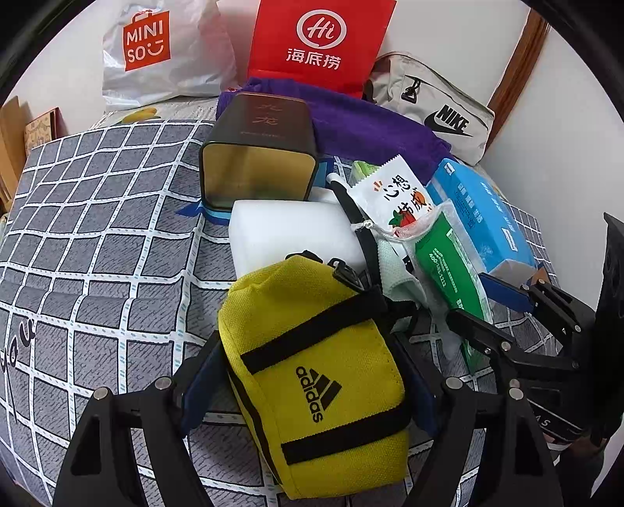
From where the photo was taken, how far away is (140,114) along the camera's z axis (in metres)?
0.244

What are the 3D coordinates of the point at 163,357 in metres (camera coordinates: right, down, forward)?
(-0.074, 0.044, 0.102)

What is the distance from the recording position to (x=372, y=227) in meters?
0.148

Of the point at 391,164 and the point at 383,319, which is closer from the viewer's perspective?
the point at 383,319

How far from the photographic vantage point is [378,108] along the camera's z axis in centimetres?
36.3

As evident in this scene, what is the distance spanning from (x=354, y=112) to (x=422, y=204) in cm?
31.7

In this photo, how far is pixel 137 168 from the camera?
0.568ft

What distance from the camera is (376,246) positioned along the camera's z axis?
5.75 inches

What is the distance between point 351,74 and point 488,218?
360mm

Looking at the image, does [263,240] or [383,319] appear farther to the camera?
[263,240]

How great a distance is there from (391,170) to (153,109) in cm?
37.3

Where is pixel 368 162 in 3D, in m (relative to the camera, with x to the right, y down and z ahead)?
(0.072, -0.130, 0.260)

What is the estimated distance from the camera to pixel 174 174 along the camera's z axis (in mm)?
174

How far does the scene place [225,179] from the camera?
153 mm

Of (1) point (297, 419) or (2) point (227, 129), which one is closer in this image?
(1) point (297, 419)

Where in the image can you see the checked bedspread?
(98,234)

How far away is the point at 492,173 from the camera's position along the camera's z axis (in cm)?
56.5

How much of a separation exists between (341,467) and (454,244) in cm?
14.7
